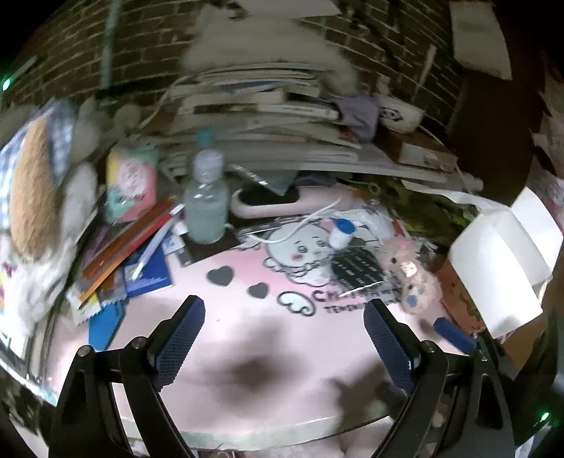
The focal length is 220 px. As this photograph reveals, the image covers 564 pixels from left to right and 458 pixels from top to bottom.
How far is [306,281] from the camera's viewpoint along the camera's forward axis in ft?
0.774

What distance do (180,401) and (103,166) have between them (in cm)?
27.5

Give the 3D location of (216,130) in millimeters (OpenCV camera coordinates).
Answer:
(-93, -157, 271)

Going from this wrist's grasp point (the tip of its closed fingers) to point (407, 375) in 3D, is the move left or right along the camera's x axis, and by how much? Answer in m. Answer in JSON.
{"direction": "right", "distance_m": 0.047}

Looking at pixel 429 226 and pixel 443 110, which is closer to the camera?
pixel 429 226

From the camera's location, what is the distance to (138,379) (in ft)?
0.156

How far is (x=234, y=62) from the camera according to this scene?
27.6 cm

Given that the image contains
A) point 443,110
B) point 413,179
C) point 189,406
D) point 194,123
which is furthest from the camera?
point 443,110

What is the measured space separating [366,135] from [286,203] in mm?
218

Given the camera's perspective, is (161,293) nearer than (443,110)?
Yes

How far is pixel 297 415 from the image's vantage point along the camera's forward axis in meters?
0.133

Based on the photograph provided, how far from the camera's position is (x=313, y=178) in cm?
33.1

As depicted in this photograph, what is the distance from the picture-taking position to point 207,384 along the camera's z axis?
0.139 m

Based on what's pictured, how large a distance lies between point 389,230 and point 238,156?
0.264 metres

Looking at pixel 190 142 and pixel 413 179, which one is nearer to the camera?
pixel 190 142

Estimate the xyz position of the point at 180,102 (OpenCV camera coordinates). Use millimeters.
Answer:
(-173, -236, 286)

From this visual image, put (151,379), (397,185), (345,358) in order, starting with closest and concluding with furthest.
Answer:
1. (151,379)
2. (345,358)
3. (397,185)

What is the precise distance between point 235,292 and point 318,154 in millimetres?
219

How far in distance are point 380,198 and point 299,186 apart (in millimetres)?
178

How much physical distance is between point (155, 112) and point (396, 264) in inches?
17.91

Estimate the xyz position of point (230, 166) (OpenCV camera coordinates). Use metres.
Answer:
(-0.071, -0.102, 0.279)

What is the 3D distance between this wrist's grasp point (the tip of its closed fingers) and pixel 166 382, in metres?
0.084

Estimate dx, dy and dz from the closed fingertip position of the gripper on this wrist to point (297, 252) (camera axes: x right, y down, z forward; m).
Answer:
(0.020, -0.020, 0.135)

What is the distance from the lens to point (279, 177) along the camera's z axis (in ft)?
0.912

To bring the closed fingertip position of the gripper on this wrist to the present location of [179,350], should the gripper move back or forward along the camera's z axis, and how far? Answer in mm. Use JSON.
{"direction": "back", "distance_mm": 54}

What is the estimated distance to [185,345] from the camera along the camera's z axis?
8.4 centimetres

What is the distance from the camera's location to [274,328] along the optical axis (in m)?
0.189
